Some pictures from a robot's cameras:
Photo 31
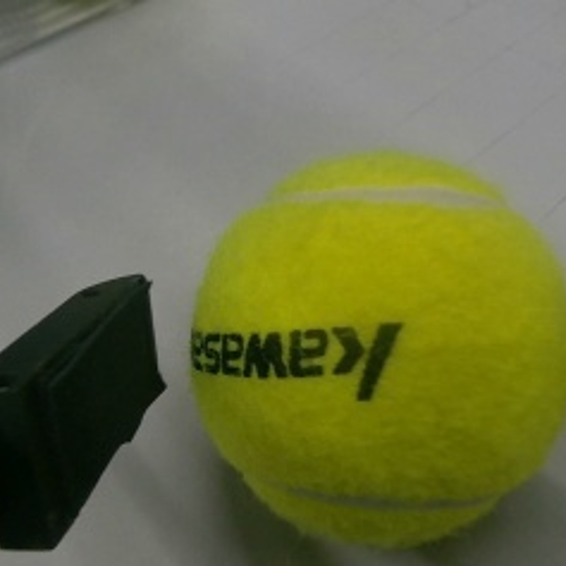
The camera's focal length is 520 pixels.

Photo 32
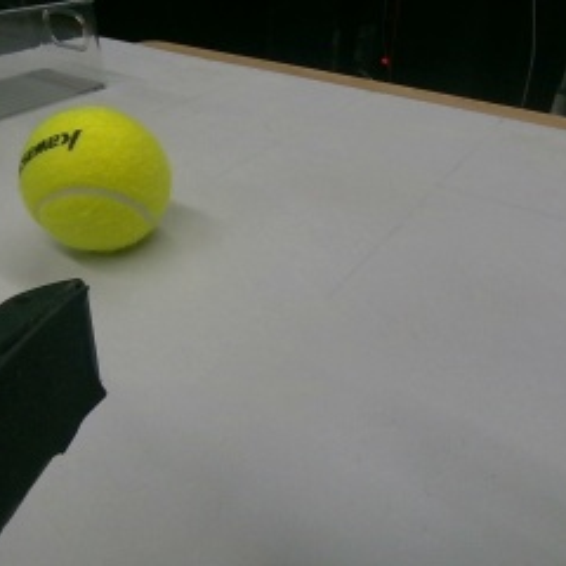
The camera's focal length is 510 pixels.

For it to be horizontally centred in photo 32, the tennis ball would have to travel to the right.
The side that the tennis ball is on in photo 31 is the right.
